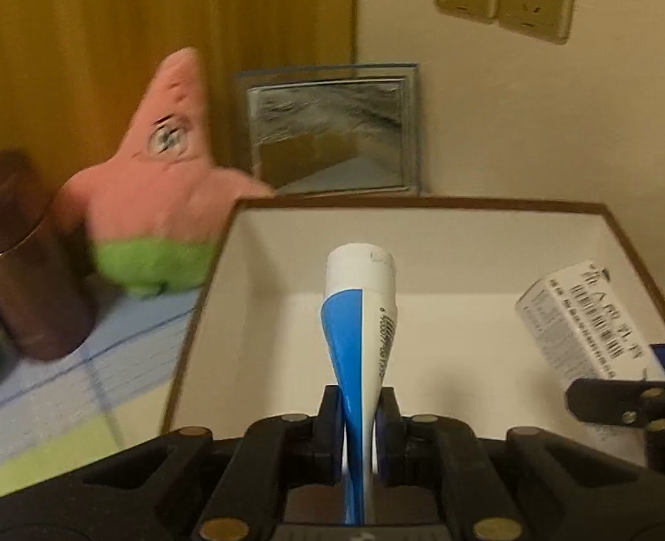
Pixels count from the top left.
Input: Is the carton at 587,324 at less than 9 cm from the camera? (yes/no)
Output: no
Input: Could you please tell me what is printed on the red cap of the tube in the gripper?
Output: The cap is white, not red.
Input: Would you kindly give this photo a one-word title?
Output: Grasp
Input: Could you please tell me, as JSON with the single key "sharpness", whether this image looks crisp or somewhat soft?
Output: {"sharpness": "somewhat soft"}
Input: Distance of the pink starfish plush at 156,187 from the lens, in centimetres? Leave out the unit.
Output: 40.6
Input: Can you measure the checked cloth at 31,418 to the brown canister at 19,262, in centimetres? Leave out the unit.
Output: 14.6
